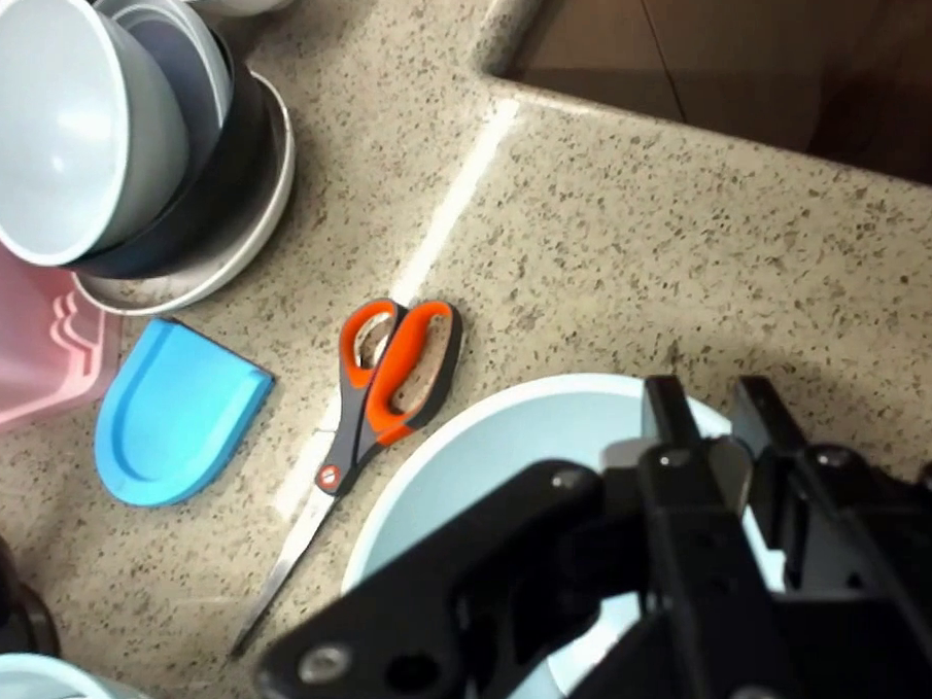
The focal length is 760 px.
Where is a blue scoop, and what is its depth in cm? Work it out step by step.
Position in the image: (186, 392)
Edges: (127, 501), (215, 343)
Size in the image = √((215 - 127)² + (501 - 343)²) = 181 px
Real size ≈ 10.3 cm
Distance = focal length × real size / size in the image = 760 × 10.3 / 181 = 43.2 cm
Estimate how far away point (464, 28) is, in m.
0.48
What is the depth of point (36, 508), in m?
0.48
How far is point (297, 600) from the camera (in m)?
0.39
